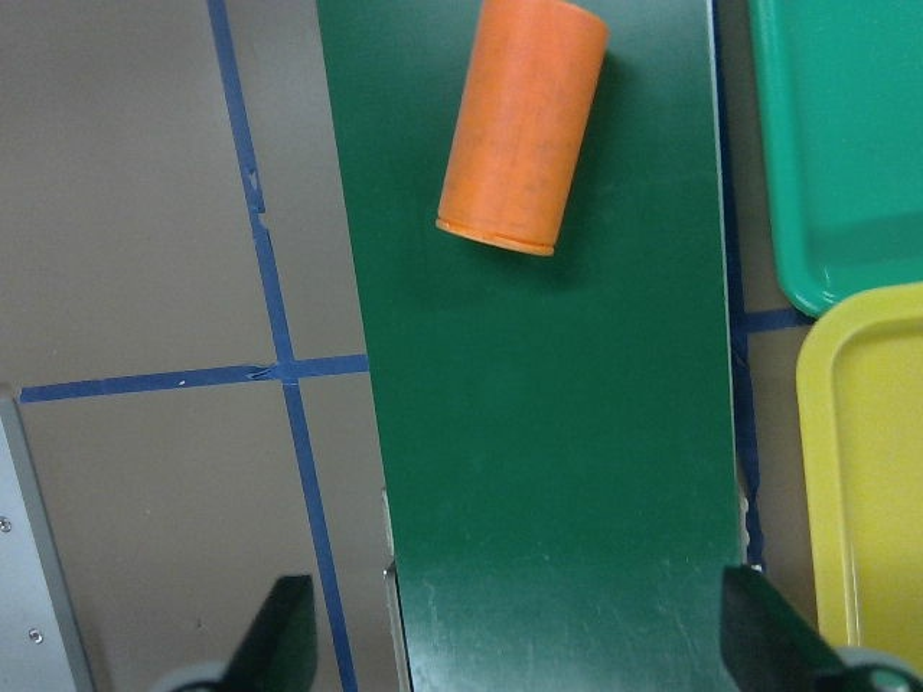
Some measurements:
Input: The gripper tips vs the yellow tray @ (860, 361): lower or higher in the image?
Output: lower
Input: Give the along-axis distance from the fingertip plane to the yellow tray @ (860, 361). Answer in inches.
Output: 6.3
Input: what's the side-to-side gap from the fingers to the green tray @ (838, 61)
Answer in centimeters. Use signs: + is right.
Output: +15.3
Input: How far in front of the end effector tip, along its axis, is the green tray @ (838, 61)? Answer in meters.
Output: 0.148
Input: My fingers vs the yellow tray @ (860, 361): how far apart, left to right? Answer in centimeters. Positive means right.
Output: +17.5
